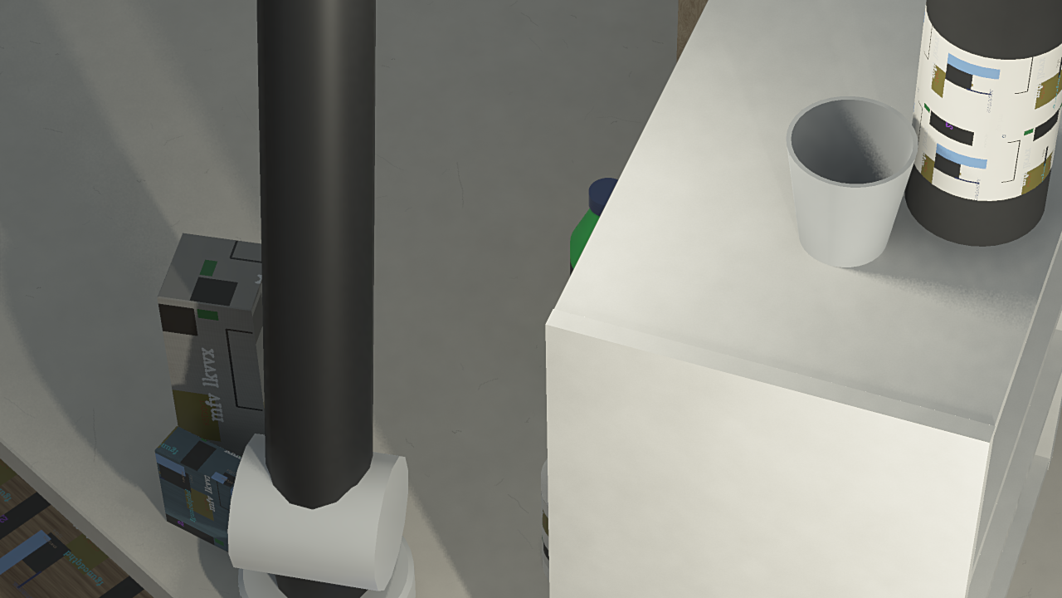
* **depth order the box at 216,339 vs the cup at 852,158 - farther:** the box
* **viewer distance to the spot at pixel 38,514:** 11.1 feet
* **straight-line distance the spot at pixel 87,596 to the cup at 852,158:** 5.8 feet
* **distance from camera to the spot at pixel 854,47:** 6.2 feet
* **the spot at pixel 201,28 vs the spot at pixel 218,480 depth delta:** 1.5 feet
* **the spot at pixel 512,275 distance from lens:** 7.7 feet
* **the spot at pixel 87,596 z distance from camera:** 10.8 feet
* **the spot at pixel 211,387 depth from viewpoint:** 7.0 feet
